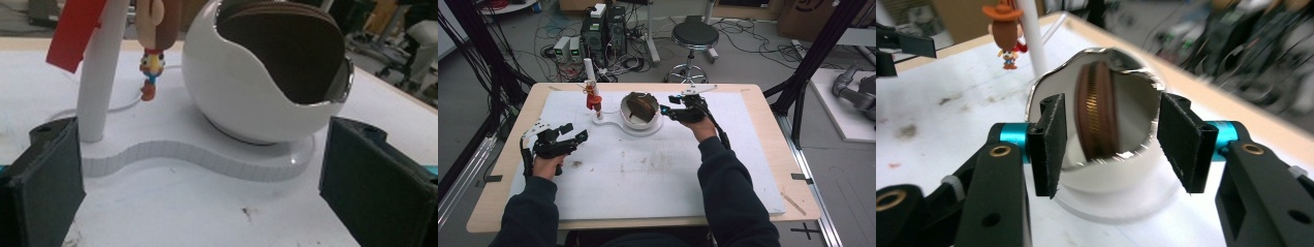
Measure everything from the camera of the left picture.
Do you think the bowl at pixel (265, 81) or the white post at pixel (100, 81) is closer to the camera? the white post
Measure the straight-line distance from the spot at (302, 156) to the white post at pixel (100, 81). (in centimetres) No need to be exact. approximately 18 cm
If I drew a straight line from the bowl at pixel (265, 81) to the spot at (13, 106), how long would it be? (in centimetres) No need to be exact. approximately 18 cm
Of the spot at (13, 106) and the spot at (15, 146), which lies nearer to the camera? the spot at (15, 146)
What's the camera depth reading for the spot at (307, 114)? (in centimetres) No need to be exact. approximately 25 cm
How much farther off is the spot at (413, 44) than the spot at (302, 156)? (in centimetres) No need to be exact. approximately 273 cm
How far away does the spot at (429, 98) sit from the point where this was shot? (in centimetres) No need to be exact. approximately 312 cm
